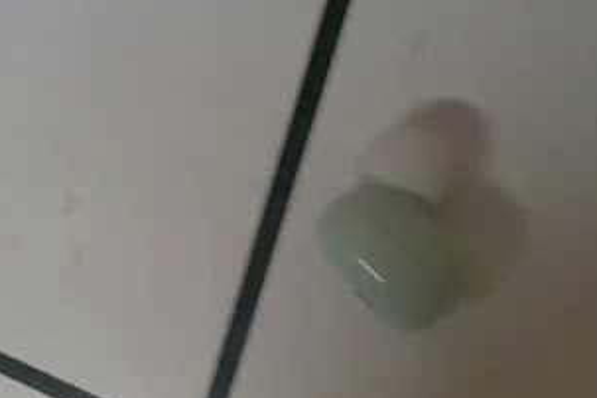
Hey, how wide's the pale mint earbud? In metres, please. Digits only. 0.017
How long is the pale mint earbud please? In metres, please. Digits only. 0.027
